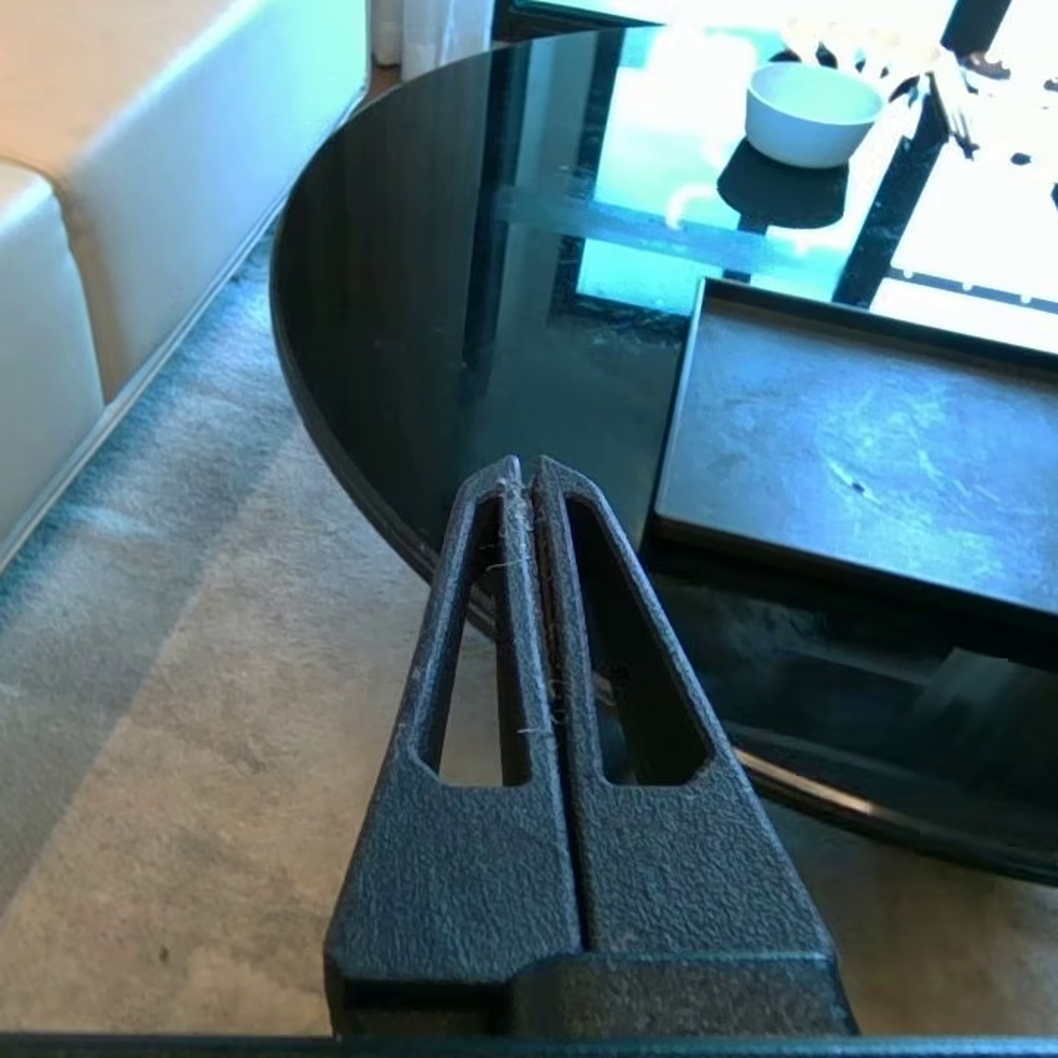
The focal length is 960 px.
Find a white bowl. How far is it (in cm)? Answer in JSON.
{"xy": [813, 105], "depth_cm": 86.8}
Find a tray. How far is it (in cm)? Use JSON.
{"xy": [1035, 494], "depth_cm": 54.6}
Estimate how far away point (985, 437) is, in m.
0.578
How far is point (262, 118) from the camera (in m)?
1.191
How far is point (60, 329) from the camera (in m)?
0.880
